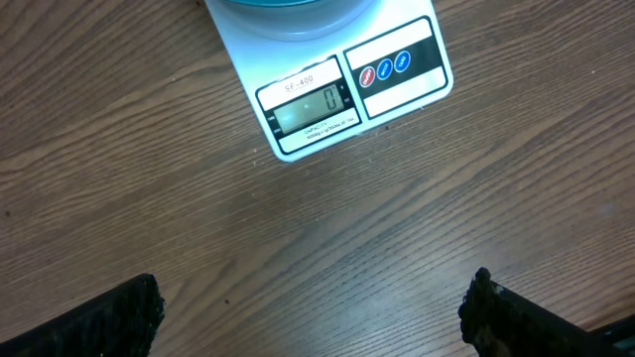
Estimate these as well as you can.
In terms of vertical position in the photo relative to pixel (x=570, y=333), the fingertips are further up.
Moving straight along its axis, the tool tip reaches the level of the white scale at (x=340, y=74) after 18.3 cm.
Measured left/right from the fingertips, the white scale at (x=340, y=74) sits 1.7 cm right.
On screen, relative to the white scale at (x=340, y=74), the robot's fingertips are lower.
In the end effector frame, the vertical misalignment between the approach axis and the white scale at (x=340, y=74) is 3.6 cm up.
